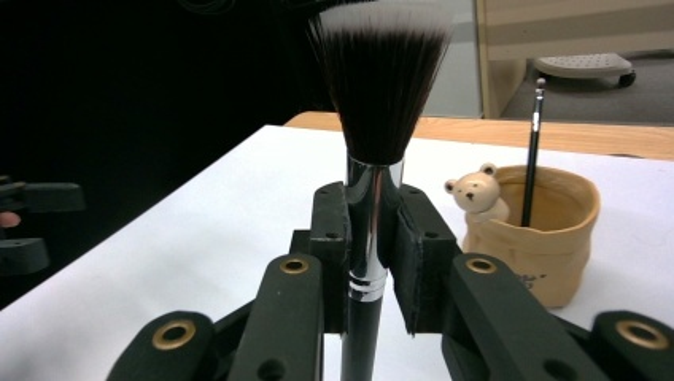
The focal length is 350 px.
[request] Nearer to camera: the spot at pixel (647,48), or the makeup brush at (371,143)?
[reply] Pretty sure it's the makeup brush at (371,143).
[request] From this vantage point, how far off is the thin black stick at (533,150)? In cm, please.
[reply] About 23.7cm from the camera.
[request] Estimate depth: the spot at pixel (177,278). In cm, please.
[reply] It's roughly 37.9cm from the lens.
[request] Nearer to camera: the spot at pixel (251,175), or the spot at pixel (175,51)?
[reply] The spot at pixel (251,175) is in front.
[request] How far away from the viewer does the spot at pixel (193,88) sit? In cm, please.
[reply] I'd estimate 130.8cm.
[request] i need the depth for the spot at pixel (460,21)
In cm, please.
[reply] Around 131.6cm.
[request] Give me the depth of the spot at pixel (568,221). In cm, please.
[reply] 23.8cm, roughly.
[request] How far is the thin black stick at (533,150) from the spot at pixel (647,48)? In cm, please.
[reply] Somewhere around 127.8cm.
